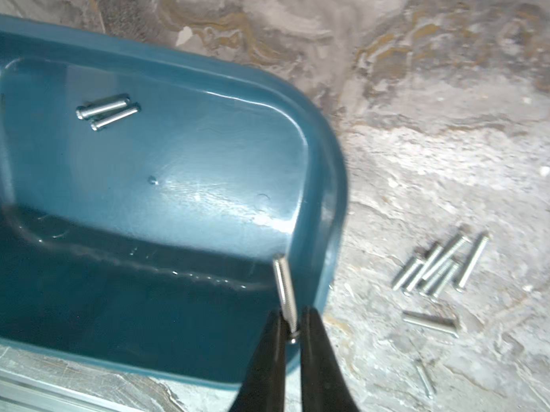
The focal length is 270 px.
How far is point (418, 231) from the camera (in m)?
0.188
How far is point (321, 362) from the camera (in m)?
0.069
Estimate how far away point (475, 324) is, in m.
0.209
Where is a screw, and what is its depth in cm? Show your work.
Pixel: (84, 111)
Edges: (76, 114), (129, 103)
Span in the image = sqrt((129 - 76)^2 + (114 - 103)^2) = 54 px
True span: about 3.5 cm
Depth = focal length * true span / span in the image = 270 * 3.5 / 54 = 17.5 cm
